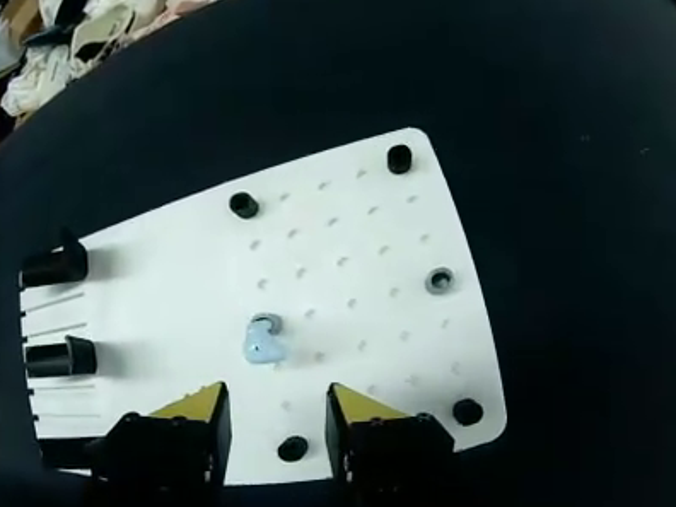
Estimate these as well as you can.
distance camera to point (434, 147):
183 millimetres.
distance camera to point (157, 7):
560 millimetres.
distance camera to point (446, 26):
200 millimetres.
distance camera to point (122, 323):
177 millimetres.
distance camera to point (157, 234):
185 millimetres.
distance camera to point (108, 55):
492 millimetres.
